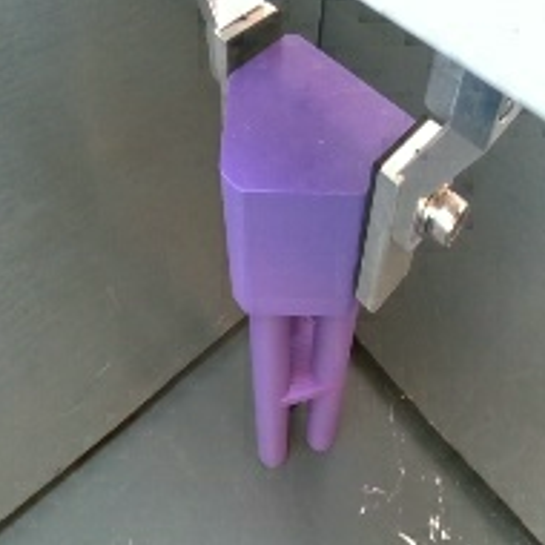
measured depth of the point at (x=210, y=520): 22cm.
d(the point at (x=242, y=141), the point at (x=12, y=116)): 14cm.
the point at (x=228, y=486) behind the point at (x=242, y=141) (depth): 8cm.
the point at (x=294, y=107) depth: 16cm.
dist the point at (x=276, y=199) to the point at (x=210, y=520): 14cm.
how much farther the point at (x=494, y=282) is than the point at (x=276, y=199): 8cm.
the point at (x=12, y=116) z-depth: 22cm.
